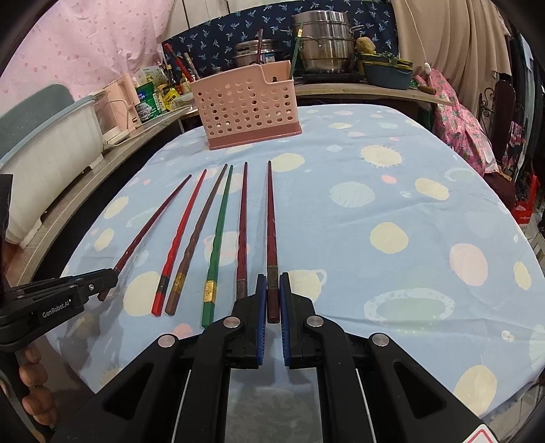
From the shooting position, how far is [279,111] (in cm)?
34.4

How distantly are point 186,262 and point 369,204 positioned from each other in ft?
0.617

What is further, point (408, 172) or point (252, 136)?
point (252, 136)

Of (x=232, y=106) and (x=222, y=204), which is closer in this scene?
(x=222, y=204)

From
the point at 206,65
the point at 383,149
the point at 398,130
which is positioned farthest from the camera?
the point at 206,65

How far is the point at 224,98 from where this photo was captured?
12.56 inches

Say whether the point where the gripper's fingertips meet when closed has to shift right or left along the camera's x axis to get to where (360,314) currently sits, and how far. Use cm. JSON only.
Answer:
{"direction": "right", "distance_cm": 5.7}

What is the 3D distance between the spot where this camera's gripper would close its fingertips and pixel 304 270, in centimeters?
4.0

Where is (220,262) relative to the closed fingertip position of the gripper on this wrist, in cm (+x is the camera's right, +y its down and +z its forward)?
(-4.8, -0.7, 5.3)

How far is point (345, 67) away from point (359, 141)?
0.725m

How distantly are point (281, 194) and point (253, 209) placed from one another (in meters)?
0.036

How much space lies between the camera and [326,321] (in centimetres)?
7.6

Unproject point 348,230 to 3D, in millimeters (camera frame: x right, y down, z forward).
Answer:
(67, 1, 181)

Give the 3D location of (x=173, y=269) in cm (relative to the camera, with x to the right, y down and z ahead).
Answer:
(-9.7, 3.9, 18.4)

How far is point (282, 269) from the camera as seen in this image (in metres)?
0.166

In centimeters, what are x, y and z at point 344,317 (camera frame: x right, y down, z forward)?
(4.7, 5.9, 12.7)

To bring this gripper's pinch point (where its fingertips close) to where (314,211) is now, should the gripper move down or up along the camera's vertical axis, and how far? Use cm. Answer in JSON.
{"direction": "up", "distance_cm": 5.3}

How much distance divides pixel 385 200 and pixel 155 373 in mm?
227

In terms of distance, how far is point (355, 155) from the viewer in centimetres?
27.3

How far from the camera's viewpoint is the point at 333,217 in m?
0.196

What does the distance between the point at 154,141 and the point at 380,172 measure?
0.622 m

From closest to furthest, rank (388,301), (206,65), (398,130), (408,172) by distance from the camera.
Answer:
1. (388,301)
2. (408,172)
3. (398,130)
4. (206,65)

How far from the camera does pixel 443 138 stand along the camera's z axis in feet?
2.114

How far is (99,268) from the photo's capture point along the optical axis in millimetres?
207

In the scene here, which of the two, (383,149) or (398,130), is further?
(398,130)

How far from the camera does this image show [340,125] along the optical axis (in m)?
0.370

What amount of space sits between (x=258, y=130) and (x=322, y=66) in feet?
2.201
